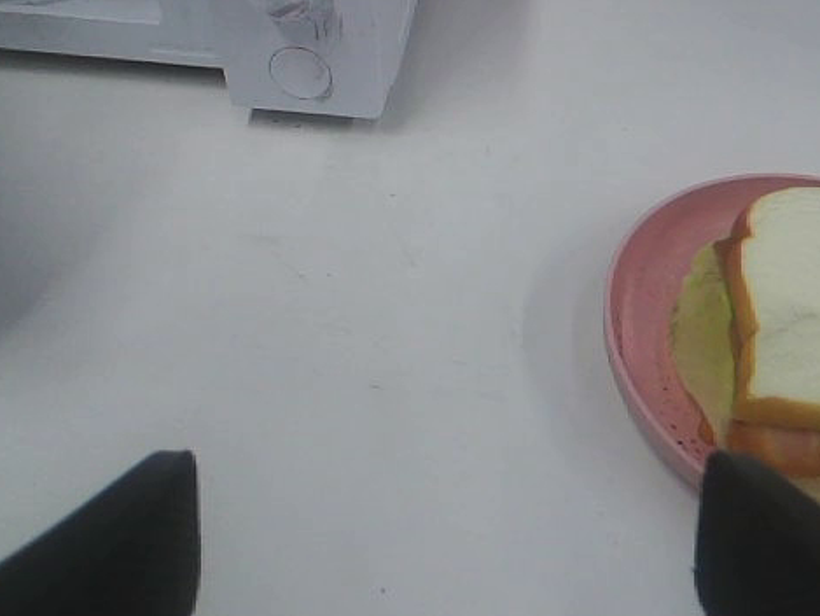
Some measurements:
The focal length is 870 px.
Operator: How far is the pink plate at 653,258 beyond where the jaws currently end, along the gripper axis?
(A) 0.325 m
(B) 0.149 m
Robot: (A) 0.325 m
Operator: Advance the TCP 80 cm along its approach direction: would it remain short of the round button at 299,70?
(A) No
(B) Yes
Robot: (A) No
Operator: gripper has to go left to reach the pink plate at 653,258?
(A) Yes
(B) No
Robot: (B) No
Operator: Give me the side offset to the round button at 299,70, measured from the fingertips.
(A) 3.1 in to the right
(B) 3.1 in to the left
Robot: (B) 3.1 in to the left
